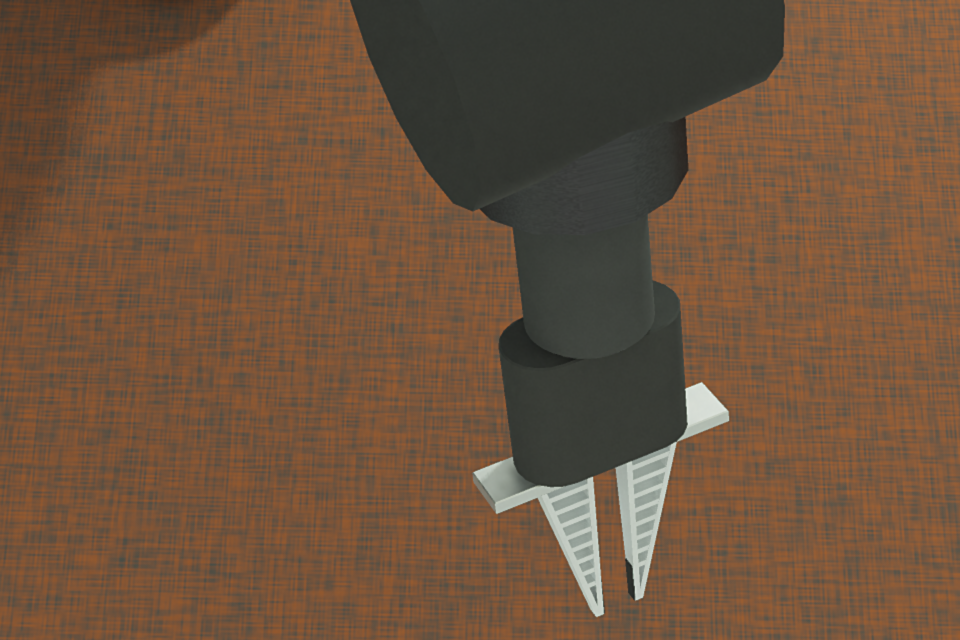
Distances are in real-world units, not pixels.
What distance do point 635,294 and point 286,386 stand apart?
31.4cm

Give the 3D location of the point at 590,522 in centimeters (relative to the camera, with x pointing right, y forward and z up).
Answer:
(4.5, 88.8, -8.3)

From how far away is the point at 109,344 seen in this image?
3.551 ft

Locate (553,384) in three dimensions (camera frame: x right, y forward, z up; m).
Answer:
(0.028, 0.820, -0.024)

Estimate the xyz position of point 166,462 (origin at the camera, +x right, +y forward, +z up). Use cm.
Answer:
(-15.3, 105.7, -7.0)

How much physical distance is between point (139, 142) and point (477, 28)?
478mm

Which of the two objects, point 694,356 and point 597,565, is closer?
point 597,565

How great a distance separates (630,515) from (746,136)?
0.311 m

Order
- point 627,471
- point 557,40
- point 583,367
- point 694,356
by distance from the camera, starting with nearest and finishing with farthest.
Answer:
1. point 557,40
2. point 583,367
3. point 627,471
4. point 694,356

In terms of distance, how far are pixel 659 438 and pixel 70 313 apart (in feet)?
1.194

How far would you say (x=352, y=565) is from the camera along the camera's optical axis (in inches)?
40.80

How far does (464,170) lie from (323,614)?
14.28 inches

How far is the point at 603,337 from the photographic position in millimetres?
807

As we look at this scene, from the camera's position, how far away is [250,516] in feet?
3.431

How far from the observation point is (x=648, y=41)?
706 mm

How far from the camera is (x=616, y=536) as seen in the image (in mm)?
1045

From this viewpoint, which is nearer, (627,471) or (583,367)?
(583,367)

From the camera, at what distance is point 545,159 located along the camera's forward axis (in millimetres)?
720

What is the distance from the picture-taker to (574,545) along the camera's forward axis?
89.3 cm

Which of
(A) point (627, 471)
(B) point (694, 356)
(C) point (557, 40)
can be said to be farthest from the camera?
(B) point (694, 356)

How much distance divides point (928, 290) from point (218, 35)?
1.304 feet

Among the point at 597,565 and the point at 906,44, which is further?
the point at 906,44

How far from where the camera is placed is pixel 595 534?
893mm
